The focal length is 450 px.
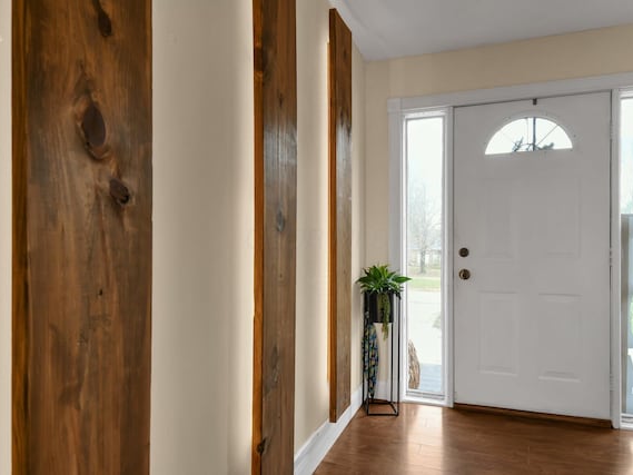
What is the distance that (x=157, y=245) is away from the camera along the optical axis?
1199mm

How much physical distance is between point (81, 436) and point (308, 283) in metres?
1.42

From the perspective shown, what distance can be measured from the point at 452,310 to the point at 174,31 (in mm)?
2531

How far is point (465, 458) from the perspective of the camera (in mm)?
2354

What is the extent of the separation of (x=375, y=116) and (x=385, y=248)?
96 cm

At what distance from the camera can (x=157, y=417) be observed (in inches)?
47.5

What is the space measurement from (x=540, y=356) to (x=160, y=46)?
2.83m

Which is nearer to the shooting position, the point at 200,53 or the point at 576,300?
the point at 200,53

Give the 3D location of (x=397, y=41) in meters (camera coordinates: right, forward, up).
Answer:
(0.53, 2.94, 1.28)

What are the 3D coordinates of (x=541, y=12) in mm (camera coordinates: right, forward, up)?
(1290, 2574, 1289)

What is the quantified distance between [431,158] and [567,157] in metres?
0.86

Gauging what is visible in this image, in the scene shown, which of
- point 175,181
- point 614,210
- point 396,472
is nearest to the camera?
point 175,181

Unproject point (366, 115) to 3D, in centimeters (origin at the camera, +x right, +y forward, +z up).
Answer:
(36, 326, 89)

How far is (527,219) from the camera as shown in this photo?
2.92m

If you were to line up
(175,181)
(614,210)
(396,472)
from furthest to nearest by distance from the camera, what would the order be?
(614,210) > (396,472) > (175,181)

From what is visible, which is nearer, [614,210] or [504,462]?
[504,462]

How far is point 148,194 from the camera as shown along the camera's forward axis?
42.6 inches

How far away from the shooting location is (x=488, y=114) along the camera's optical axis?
3011 mm

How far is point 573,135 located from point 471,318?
4.41 ft

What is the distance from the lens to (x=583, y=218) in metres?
2.80

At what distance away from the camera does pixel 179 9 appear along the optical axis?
1.28 metres

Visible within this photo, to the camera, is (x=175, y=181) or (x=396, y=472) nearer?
(x=175, y=181)

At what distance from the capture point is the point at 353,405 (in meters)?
2.88
